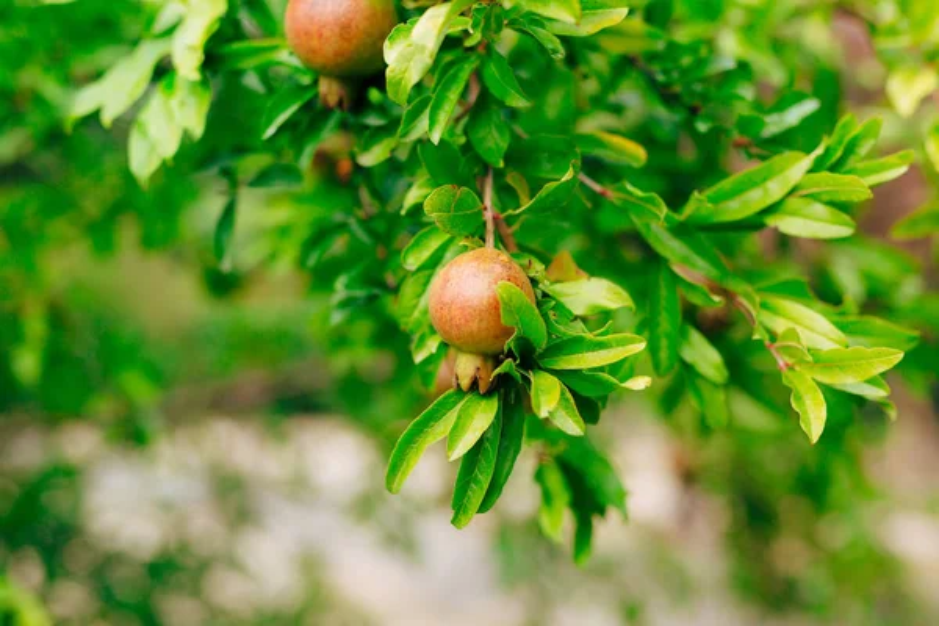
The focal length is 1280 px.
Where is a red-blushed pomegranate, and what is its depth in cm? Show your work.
Location: (474, 301)
Opposite edges: (460, 351), (490, 248)
Size in pixels = √((490 − 460)² + (351 − 248)²) = 107 px
True size ≈ 5.3 cm
Distance from the camera = focal length × true size / size in pixels = 1280 × 5.3 / 107 = 63.4 cm
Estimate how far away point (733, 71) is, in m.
0.812
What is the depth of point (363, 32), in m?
0.682
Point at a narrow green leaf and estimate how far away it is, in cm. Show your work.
Location: (753, 190)
Opposite edges: (689, 221), (814, 157)
Size in pixels = √((814 − 689)² + (221 − 157)²) = 140 px
True size ≈ 8.0 cm
Distance from the camera = focal length × true size / size in pixels = 1280 × 8.0 / 140 = 73.1 cm
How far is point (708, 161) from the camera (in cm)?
94.2
